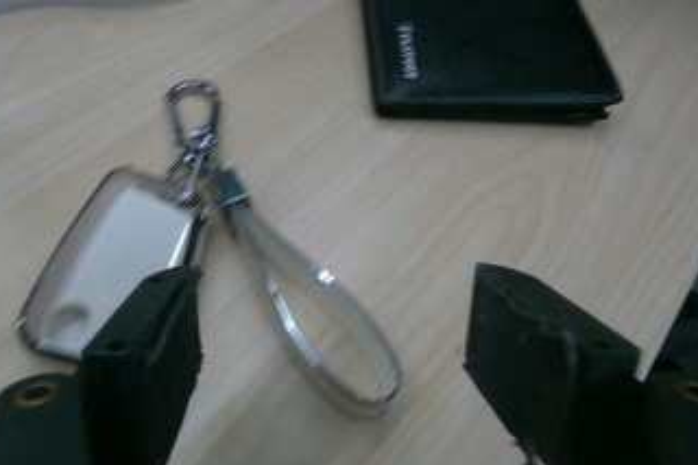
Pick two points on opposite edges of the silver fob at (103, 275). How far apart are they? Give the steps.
Real span ≈ 6.4 cm
Edges: (49, 352), (169, 184)
Apparent span = sqrt((169 - 49)^2 + (352 - 184)^2) = 206 px
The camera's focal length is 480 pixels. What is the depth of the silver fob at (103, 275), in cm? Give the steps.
Depth = focal length * real span / apparent span = 480 * 6.4 / 206 = 14.9 cm
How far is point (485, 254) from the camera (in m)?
0.165
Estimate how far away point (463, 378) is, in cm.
14.1
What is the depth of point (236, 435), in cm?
12.9
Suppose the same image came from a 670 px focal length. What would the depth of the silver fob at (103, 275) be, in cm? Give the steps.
Depth = focal length * real span / apparent span = 670 * 6.4 / 206 = 20.8 cm
